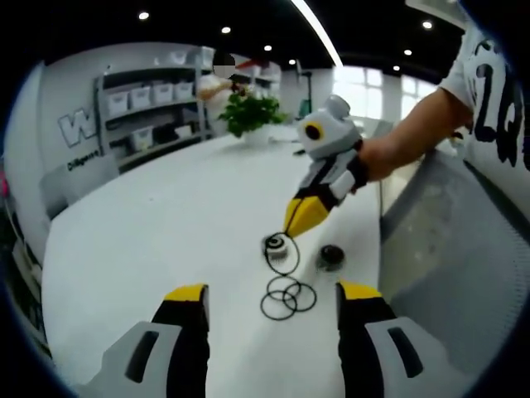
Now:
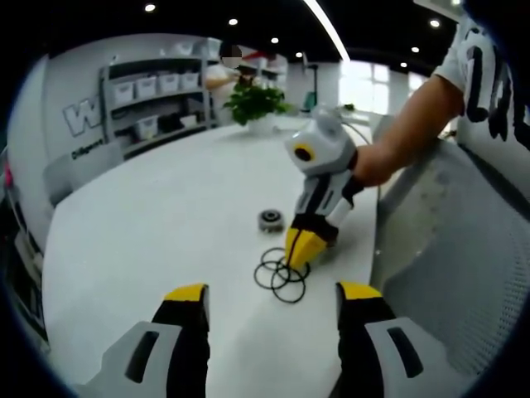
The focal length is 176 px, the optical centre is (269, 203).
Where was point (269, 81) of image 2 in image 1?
[263, 89]
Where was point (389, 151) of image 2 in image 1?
moved
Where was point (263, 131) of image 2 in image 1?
[259, 142]
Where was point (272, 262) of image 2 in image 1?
[278, 292]
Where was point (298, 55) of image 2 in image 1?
[291, 62]
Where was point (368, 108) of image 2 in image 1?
[362, 113]
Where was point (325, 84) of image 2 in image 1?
[319, 91]
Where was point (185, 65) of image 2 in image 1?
[178, 74]
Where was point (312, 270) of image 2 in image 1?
[318, 299]
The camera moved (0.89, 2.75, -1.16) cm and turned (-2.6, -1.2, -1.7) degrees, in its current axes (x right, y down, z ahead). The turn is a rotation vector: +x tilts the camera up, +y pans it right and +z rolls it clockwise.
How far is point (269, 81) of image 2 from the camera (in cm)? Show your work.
Same point in image 1: (263, 89)
Lens distortion: too large to triangulate
Depth ≈ 350.4 cm
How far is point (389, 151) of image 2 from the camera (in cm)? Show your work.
Same point in image 1: it moved, so can't triangulate
Depth ≈ 19.4 cm
